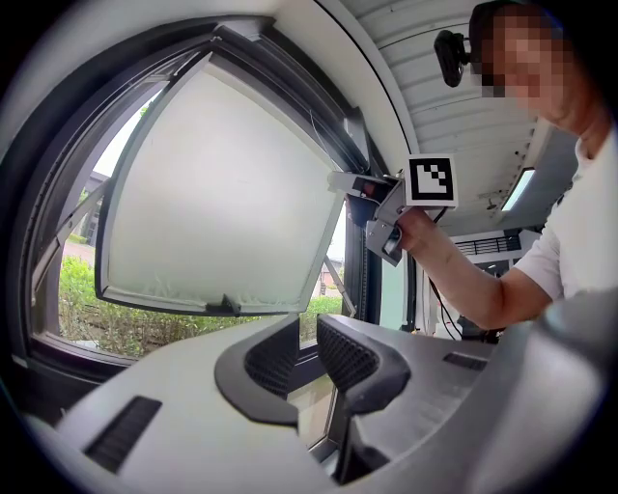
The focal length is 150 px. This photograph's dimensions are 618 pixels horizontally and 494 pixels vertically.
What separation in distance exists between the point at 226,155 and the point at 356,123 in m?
0.96

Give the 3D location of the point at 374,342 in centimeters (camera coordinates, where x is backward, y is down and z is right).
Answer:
(-6.1, 4.9, 3.3)

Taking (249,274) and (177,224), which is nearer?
(177,224)

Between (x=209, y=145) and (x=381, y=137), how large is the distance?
147.0cm

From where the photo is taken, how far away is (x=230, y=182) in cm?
40.4

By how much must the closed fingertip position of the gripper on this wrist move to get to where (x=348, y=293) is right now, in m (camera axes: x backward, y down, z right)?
(-0.484, 0.156, 0.166)

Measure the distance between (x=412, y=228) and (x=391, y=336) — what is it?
0.578 feet

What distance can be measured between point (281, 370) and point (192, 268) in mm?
448

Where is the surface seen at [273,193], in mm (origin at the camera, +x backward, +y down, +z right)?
(-511, -190, -124)

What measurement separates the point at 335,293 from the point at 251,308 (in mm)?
370

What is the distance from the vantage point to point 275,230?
1.805ft

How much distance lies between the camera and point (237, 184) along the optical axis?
1.378ft

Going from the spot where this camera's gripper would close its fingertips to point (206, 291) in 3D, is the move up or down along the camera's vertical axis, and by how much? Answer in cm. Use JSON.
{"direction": "down", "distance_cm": 10.1}

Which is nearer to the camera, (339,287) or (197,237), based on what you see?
(197,237)

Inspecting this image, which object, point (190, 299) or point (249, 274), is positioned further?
point (249, 274)

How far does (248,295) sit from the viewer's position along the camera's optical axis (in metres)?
0.52

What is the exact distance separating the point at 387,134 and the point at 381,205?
148.3cm

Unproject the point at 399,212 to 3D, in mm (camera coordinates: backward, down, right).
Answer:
(-163, -41, 115)

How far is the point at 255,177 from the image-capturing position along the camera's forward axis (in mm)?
453

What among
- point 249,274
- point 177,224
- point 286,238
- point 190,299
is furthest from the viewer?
point 286,238

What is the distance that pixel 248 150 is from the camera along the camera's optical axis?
413mm

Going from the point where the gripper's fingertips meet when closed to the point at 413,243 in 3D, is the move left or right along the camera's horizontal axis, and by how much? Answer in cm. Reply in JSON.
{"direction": "right", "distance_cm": 15.1}

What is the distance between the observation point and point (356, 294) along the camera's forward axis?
55.4 cm

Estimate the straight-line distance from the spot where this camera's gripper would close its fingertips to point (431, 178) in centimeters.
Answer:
19.0

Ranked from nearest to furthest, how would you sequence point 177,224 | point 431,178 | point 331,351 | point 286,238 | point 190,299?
1. point 331,351
2. point 431,178
3. point 177,224
4. point 190,299
5. point 286,238

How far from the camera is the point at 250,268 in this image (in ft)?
1.67

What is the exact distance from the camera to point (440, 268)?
180mm
